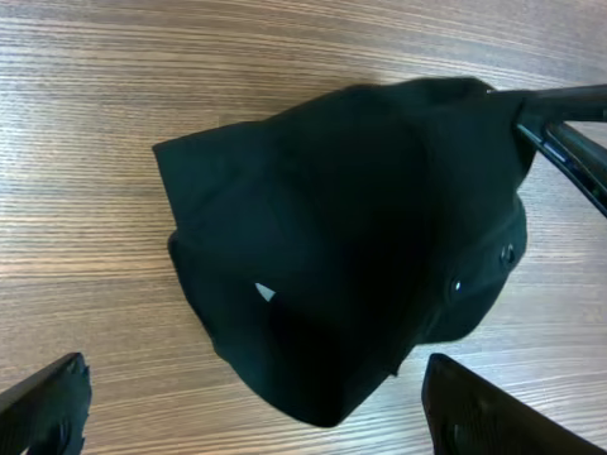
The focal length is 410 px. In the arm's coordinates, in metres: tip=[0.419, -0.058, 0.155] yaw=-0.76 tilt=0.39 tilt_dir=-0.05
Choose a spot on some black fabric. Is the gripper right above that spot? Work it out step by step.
Black fabric: pixel (291, 172)
Where the gripper would land: (178, 228)
Offset right in the image ≈ 0.067 m
Offset up in the image ≈ 0.034 m
Image right, in the arm's axes = (cos(yaw), sin(yaw)) = (cos(-0.76), sin(-0.76)) = (0.725, -0.689)
Image up, in the arm's axes = (-sin(yaw), cos(yaw)) = (0.689, 0.725)
Move = offset right · image right + offset up · image up = 0.067 · (0.725, -0.689) + 0.034 · (0.689, 0.725) = (0.072, -0.022) m
Target = tip + move = (0.419, -0.058) + (0.072, -0.022) = (0.491, -0.080) m
Length of the move = √(0.072² + (-0.022)²) = 0.075 m
Lined up (within 0.02 m)? 0.075 ≥ 0.02, so no
